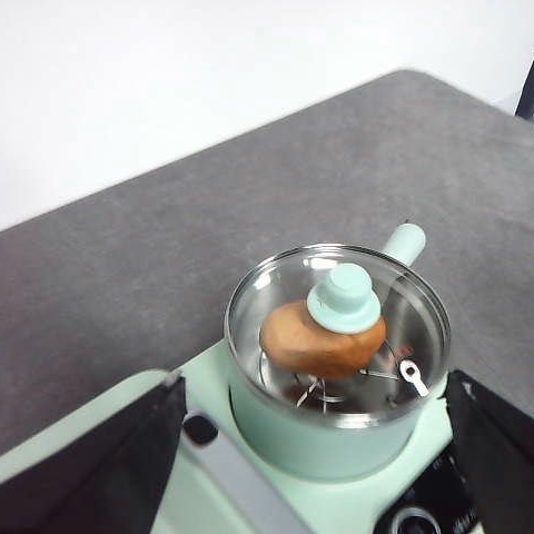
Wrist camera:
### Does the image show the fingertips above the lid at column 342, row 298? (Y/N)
N.

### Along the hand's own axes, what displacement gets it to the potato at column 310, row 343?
Left by 0.5 cm, down by 10.1 cm, forward by 20.5 cm.

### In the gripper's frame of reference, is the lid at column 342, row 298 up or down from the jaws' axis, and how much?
Down by 6.3 cm.

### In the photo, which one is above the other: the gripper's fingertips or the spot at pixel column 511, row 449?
The gripper's fingertips.

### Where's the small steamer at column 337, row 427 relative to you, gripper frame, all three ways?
Right by 1.1 cm, down by 12.4 cm, forward by 14.4 cm.

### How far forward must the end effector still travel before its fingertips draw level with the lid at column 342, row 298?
Around 19.5 cm.

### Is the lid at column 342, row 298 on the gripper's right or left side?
Right.

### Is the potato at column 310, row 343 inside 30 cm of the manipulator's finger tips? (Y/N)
Y.

